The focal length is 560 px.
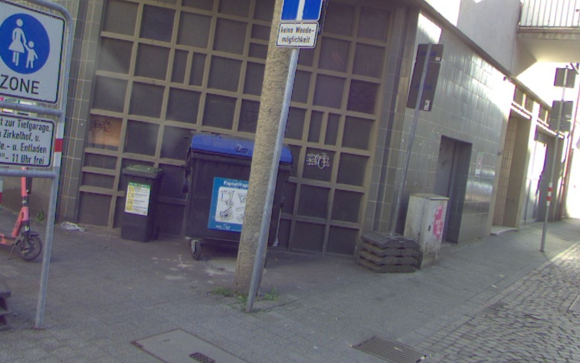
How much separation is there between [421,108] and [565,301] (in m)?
3.19

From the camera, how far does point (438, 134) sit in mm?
9373

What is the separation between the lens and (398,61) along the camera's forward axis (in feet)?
26.2

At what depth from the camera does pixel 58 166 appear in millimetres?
3687

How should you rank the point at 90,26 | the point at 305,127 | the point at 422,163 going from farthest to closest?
the point at 422,163, the point at 305,127, the point at 90,26

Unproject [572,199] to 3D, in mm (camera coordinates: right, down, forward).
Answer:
(11812, 633, 25088)

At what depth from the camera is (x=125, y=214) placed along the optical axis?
22.8ft

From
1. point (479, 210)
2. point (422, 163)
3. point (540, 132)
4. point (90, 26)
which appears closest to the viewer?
point (90, 26)

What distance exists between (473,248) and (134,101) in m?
7.29

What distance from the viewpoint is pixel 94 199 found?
7.31 metres

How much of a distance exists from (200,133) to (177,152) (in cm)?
91

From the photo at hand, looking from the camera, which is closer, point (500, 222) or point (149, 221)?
point (149, 221)

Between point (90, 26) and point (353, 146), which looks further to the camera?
point (353, 146)

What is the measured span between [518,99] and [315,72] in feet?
28.3

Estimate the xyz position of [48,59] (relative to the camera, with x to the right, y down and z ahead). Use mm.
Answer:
(-1615, -780, 3526)

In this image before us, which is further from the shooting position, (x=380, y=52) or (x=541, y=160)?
(x=541, y=160)

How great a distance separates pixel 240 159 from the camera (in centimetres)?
658

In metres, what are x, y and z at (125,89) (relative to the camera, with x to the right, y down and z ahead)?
(-2.23, -1.19, 7.28)

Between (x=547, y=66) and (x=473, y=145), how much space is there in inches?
242

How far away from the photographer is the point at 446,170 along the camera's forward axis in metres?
11.2

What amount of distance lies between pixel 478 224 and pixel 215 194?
302 inches

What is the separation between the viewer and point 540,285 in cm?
891

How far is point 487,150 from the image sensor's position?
12189 mm
